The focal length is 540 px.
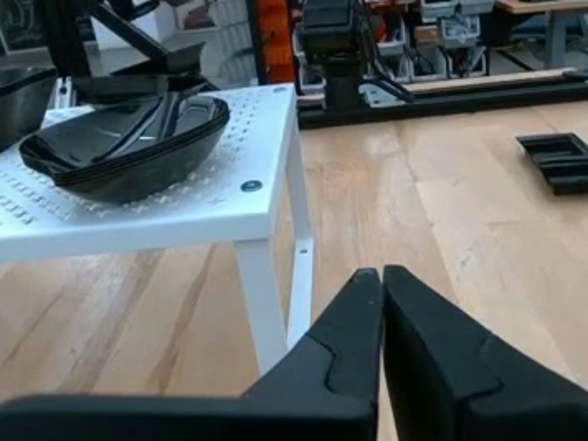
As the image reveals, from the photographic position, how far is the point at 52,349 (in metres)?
0.38

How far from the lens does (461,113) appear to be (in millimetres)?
715

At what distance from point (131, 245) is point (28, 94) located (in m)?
0.19

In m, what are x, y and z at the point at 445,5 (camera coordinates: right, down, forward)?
(0.616, -0.874, 2.099)

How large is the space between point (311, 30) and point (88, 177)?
527mm

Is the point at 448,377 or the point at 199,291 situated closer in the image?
the point at 448,377

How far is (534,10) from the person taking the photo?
2.06 metres

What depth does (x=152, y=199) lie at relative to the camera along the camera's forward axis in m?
0.24

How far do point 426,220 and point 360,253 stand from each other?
7.6 cm

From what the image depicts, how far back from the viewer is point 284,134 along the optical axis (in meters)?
0.30

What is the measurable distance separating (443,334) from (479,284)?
32.2 centimetres

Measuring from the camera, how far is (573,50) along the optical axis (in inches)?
121.89

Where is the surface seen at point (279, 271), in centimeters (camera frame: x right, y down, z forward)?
(-1.0, 4.0, 42.4)

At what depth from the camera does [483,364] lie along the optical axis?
2.55 inches

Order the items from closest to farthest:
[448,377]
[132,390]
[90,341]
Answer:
1. [448,377]
2. [132,390]
3. [90,341]

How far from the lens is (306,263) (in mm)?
426

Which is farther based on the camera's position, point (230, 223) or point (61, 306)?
point (61, 306)

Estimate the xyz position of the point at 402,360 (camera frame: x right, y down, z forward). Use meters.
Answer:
(0.017, 0.022, 0.083)

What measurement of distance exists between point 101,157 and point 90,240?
0.04 m

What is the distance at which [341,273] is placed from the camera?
0.41 metres

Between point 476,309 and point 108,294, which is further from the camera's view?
point 108,294

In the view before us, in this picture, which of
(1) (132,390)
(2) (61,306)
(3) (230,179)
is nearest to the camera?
(3) (230,179)

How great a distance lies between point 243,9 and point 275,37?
222 mm
